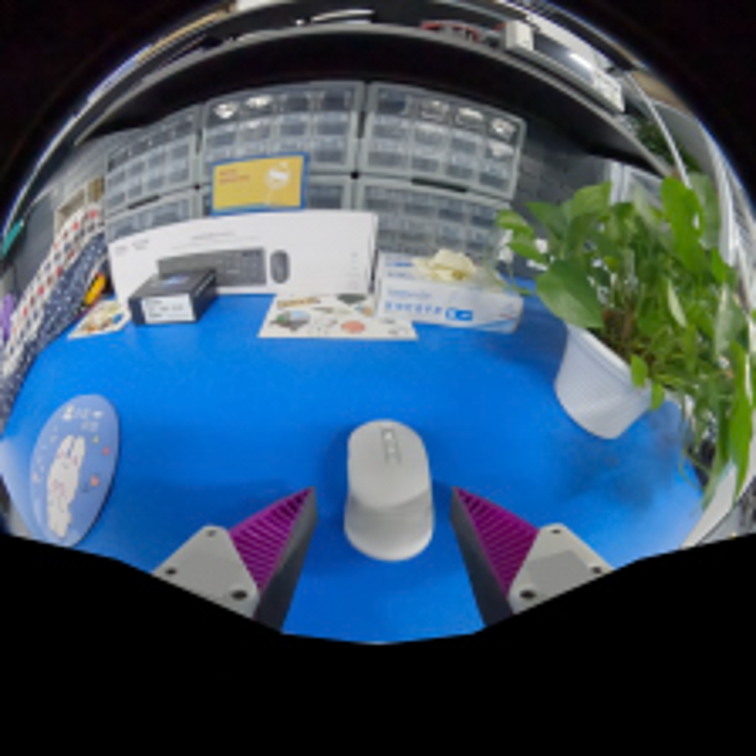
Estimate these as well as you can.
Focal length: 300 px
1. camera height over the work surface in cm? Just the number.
21.0
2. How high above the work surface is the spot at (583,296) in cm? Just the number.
14.7
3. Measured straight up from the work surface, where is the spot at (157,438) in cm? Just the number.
0.0
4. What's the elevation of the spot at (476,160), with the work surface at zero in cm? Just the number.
26.0
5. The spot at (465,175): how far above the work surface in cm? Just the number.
22.5
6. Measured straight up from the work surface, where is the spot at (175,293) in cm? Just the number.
5.1
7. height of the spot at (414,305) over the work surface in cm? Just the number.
2.9
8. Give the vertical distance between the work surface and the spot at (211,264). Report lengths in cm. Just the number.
6.1
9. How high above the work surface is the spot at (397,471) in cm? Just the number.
3.1
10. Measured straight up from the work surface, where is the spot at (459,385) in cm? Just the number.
0.0
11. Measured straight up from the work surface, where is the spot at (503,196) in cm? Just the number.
20.6
